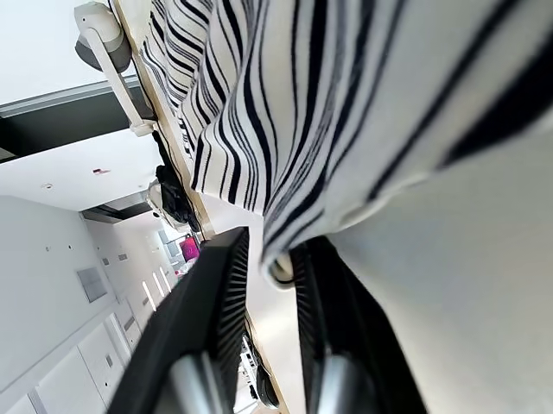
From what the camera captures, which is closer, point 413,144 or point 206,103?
point 413,144

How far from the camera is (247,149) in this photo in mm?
117

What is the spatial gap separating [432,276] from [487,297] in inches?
0.51

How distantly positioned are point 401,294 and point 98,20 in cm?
72.7

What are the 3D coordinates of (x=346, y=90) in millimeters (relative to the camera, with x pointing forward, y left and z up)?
(68, -18, 34)

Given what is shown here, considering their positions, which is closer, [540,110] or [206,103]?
[540,110]

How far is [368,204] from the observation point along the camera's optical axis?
7.5 cm

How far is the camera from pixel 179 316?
61 millimetres

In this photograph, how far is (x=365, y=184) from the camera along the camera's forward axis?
72 mm

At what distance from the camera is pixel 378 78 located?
0.198 ft

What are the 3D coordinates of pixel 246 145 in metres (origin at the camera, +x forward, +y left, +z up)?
(0.116, 0.014, 0.034)

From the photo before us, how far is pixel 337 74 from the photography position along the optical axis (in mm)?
69

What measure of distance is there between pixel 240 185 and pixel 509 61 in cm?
11.1

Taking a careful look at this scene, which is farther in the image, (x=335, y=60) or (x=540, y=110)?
(x=335, y=60)

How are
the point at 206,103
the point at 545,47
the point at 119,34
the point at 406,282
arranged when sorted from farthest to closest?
1. the point at 119,34
2. the point at 206,103
3. the point at 406,282
4. the point at 545,47

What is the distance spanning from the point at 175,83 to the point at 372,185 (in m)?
0.182

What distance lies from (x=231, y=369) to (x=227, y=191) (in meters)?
0.100

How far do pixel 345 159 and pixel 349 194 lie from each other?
1.0cm

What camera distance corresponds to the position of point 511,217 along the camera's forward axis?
0.161 ft

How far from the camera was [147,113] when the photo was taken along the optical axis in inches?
27.83

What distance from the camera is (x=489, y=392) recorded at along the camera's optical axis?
0.067 m

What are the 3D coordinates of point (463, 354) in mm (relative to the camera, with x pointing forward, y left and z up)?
(70, -50, -36)

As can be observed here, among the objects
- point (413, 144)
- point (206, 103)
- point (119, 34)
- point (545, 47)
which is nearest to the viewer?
point (545, 47)
